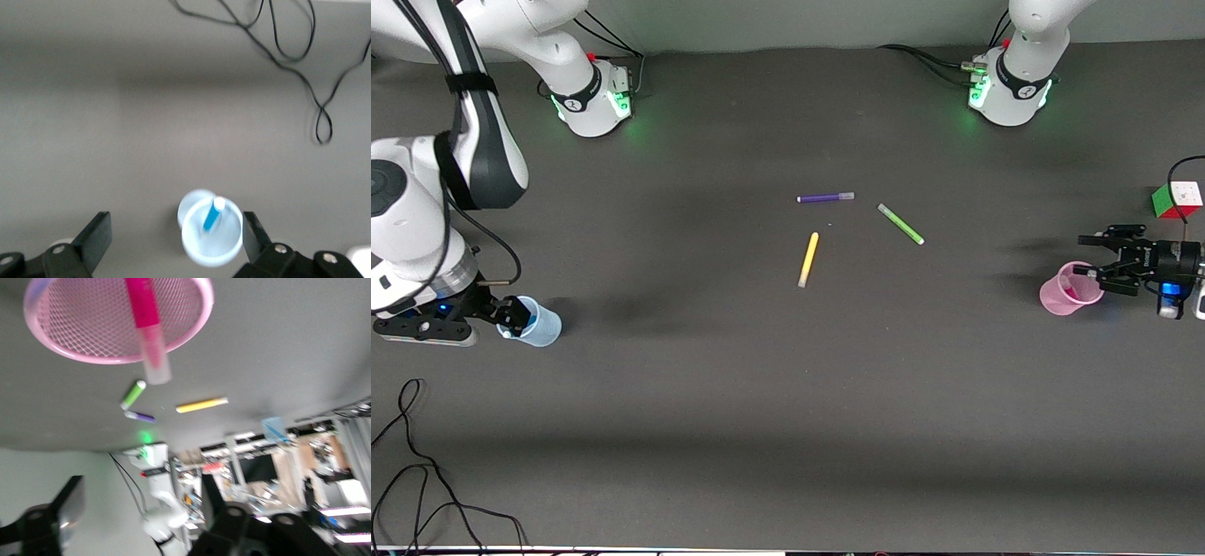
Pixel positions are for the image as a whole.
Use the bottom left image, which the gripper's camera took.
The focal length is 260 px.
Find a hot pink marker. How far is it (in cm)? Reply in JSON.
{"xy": [143, 316], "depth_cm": 13.2}
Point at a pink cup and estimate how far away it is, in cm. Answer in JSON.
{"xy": [78, 316], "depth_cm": 15.4}
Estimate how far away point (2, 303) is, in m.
0.228
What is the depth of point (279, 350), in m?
0.431
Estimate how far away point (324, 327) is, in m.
0.379
